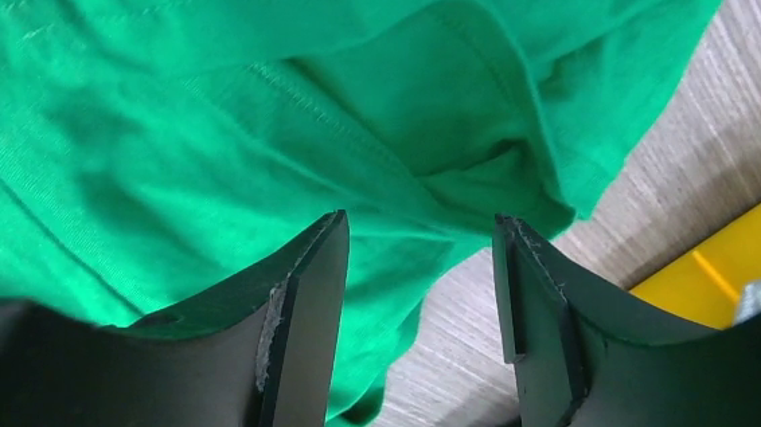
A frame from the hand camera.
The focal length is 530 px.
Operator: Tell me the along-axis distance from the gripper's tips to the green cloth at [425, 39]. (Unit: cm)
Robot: 4.6
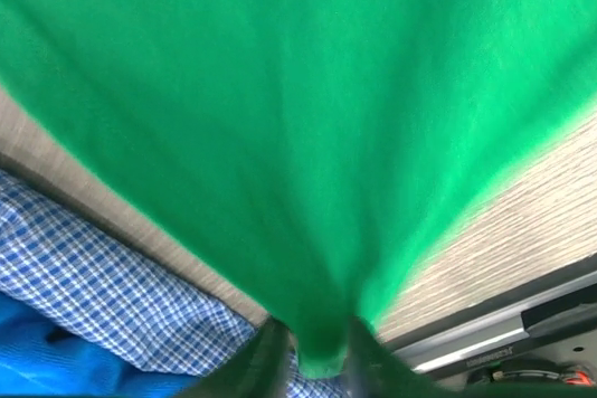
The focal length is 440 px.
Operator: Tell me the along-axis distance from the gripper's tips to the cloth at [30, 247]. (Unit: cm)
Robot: 4.9
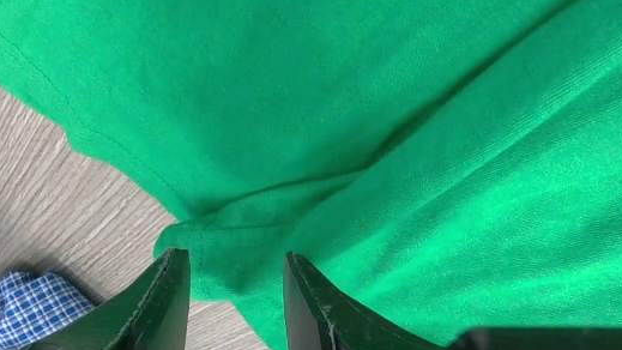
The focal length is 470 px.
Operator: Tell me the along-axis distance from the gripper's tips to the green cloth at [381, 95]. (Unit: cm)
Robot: 2.8
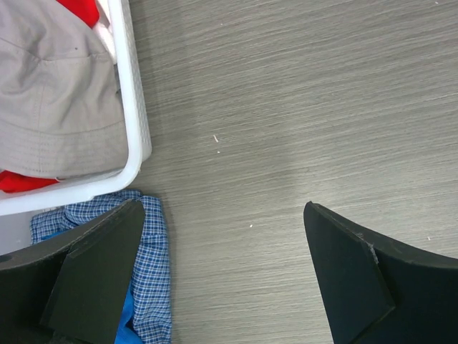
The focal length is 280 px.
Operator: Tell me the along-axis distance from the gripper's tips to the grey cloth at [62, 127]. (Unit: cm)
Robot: 14.8
